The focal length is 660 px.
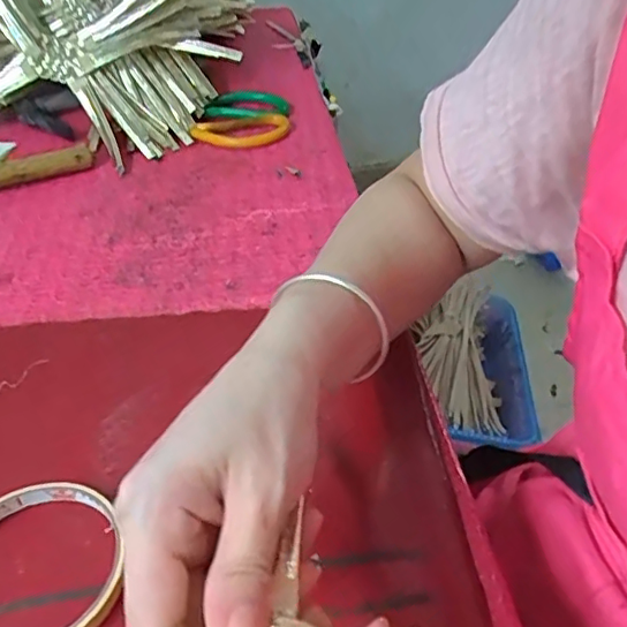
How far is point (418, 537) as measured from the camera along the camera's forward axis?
310mm

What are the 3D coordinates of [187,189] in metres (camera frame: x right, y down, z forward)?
(-0.112, -0.110, 0.582)

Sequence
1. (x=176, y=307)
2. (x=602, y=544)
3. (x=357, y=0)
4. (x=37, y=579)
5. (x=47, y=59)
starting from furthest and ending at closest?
(x=357, y=0)
(x=47, y=59)
(x=176, y=307)
(x=602, y=544)
(x=37, y=579)

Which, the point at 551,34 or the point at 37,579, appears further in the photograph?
the point at 37,579

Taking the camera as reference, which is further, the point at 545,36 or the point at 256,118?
the point at 256,118

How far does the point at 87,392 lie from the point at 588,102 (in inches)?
11.91

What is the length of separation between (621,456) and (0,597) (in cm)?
27.2

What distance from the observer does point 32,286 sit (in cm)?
49.7

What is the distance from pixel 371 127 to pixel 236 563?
1.592 m

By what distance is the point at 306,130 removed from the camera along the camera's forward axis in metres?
0.656

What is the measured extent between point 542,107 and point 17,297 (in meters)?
0.389

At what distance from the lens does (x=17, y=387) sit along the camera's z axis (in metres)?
0.394

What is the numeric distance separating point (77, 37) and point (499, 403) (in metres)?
0.888

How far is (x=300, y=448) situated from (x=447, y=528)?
13.4 centimetres

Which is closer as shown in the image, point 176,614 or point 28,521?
point 176,614

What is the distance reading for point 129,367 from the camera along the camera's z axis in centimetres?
40.1

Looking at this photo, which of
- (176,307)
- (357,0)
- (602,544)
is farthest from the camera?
(357,0)

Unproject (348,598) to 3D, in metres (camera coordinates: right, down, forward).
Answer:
(0.015, 0.125, 0.288)

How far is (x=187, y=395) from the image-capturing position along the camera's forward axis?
1.272ft

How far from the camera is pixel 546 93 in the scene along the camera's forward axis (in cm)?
27.1

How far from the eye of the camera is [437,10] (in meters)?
1.651

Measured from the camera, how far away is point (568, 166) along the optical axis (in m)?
0.285

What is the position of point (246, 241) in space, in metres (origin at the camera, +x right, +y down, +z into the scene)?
(-0.054, -0.058, 0.526)
